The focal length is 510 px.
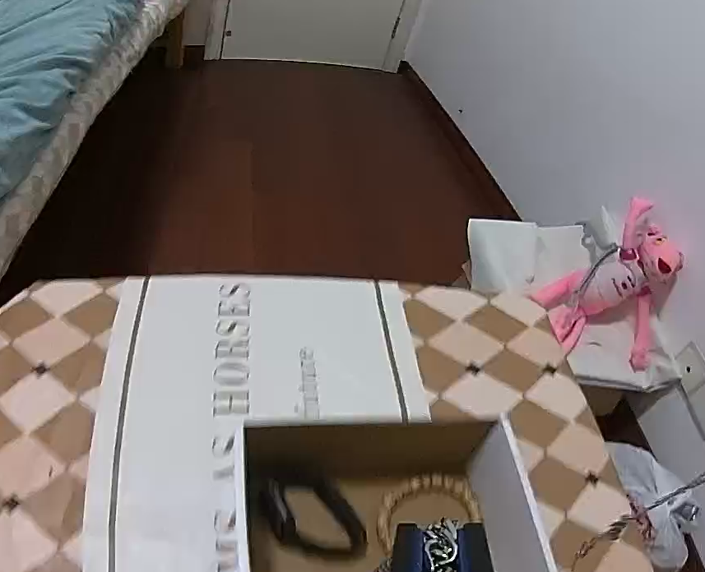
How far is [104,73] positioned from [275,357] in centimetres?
83.1

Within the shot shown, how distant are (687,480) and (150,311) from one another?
3.103 feet

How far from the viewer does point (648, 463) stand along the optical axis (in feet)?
2.453

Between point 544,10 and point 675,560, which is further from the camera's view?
point 544,10

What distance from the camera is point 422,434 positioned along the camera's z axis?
321mm

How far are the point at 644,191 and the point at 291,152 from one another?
1.075m

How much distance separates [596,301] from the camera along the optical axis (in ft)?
2.985

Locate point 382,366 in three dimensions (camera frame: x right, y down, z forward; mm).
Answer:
(26, 69, 432)

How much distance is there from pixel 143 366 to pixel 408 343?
0.771 ft

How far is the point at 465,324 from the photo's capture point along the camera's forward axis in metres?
0.490

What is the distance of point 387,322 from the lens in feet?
1.548

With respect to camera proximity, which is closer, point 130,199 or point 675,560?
point 675,560

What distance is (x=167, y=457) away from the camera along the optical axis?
0.333m

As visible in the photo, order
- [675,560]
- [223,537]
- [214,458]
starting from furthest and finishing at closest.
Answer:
[675,560]
[214,458]
[223,537]

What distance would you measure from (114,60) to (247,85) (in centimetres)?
112.2

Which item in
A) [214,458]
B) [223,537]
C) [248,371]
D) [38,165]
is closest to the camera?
[223,537]

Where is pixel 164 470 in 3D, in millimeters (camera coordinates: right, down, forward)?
(-139, 123, 325)

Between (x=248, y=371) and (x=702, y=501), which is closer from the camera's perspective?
(x=248, y=371)

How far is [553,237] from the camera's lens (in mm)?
1072

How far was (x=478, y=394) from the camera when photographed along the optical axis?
42.6 centimetres

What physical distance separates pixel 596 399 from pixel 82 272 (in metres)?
1.165

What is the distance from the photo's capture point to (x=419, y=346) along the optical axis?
1.500ft

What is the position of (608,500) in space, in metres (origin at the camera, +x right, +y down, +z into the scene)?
(0.219, 0.178, 0.363)
